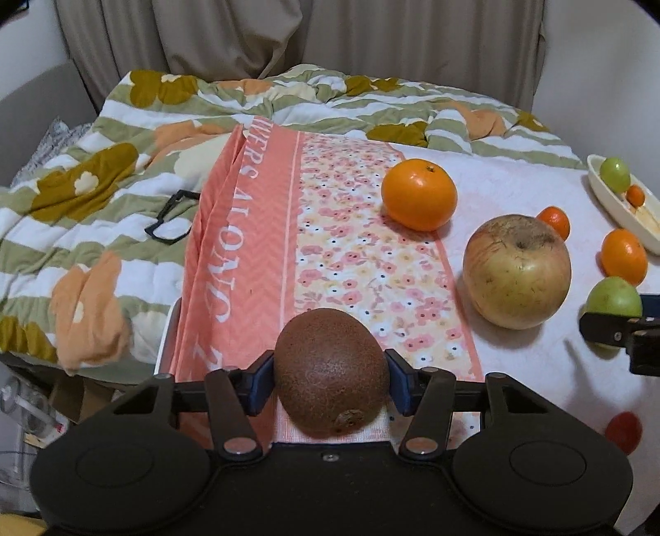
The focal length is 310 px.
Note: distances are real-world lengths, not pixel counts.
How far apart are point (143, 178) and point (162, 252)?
0.26m

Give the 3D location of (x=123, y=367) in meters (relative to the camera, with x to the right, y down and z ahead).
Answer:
(-0.364, 0.140, 0.439)

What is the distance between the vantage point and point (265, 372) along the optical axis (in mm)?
127

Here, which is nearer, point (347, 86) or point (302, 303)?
point (302, 303)

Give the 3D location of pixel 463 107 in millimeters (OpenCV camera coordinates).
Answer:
(414, -566, 785)

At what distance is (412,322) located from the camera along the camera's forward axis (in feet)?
0.61

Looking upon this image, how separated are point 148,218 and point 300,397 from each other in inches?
22.60

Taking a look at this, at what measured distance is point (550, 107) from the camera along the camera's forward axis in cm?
93.6

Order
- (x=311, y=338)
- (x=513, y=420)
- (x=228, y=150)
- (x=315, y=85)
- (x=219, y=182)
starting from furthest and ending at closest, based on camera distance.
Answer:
(x=315, y=85)
(x=228, y=150)
(x=219, y=182)
(x=311, y=338)
(x=513, y=420)

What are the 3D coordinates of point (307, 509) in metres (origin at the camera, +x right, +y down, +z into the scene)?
(-0.004, 0.039, 0.044)

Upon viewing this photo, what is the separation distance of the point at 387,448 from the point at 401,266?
6.36 inches

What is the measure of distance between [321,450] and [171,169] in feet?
2.25

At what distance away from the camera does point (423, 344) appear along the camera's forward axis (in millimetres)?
176

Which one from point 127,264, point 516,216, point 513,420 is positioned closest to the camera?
point 513,420

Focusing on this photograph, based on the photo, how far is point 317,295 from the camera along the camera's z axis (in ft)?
0.64

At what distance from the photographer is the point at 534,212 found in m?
0.26

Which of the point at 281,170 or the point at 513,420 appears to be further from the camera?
the point at 281,170

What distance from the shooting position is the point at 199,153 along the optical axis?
592 millimetres

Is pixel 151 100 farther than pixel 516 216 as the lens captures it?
Yes

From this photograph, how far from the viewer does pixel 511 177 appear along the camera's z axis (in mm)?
293

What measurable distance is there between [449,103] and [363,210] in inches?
32.60

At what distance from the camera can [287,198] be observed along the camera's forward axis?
0.26 metres

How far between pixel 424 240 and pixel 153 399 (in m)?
0.20
